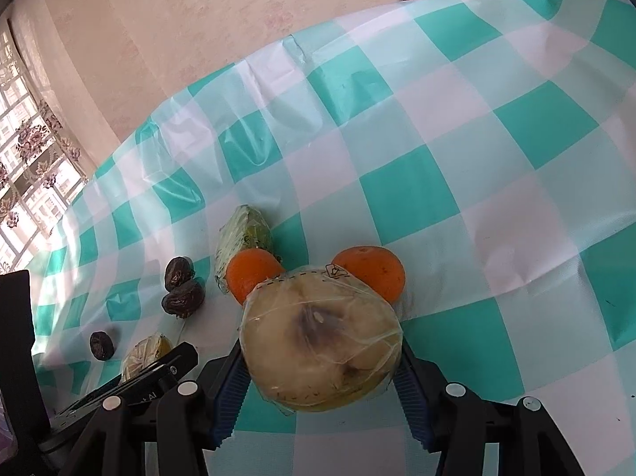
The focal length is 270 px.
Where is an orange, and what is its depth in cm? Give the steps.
Location: (377, 267)
Endpoints: (349, 248), (404, 287)
Size in the image = √((404 − 349)² + (287 − 248)²) = 67 px
Physical size ≈ 3.7 cm
Depth = focal length × physical size / size in the image = 270 × 3.7 / 67 = 14.9 cm
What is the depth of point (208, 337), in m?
0.194
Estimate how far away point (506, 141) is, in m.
0.127
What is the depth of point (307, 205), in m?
0.216
